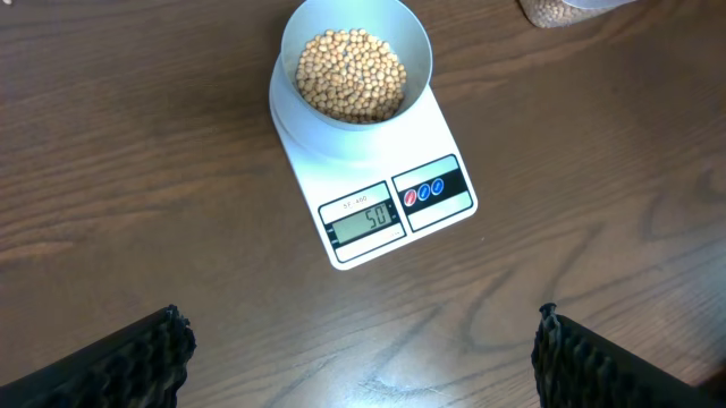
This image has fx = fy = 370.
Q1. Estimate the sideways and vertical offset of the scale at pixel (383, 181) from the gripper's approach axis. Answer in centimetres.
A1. 1.6 cm right / 5.9 cm down

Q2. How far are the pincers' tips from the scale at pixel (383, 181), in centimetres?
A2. Around 25.1 cm

